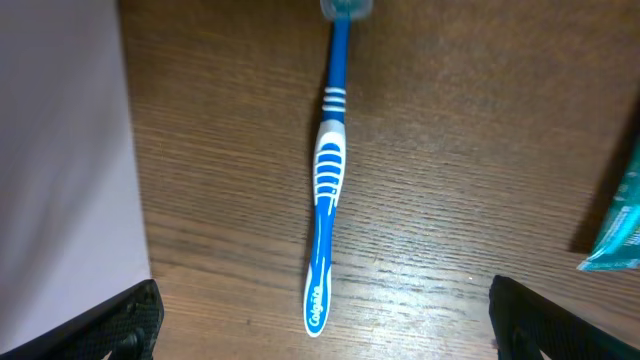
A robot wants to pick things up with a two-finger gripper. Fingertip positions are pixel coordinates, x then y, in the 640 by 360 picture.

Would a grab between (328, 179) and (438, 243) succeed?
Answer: No

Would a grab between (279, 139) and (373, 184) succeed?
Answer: Yes

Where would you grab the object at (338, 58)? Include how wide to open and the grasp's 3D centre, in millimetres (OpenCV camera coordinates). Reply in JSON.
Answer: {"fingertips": [[290, 204], [359, 209]], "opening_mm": 32, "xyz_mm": [4, 13, 153]}

